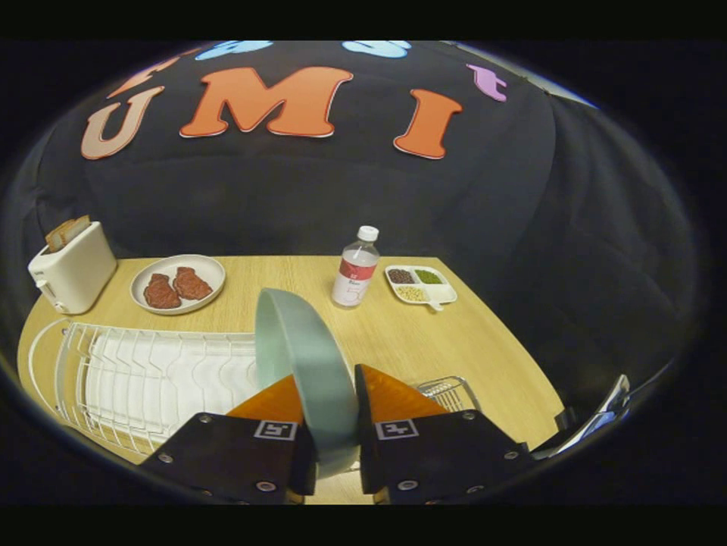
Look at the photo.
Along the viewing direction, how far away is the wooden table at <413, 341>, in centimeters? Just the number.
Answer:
42.4
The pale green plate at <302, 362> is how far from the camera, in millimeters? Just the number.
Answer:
94
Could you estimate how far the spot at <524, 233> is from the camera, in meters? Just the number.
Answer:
0.771
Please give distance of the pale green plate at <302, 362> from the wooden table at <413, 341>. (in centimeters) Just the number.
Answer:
36.3
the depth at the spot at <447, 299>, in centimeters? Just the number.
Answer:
53.6
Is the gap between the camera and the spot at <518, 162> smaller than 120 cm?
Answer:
Yes.
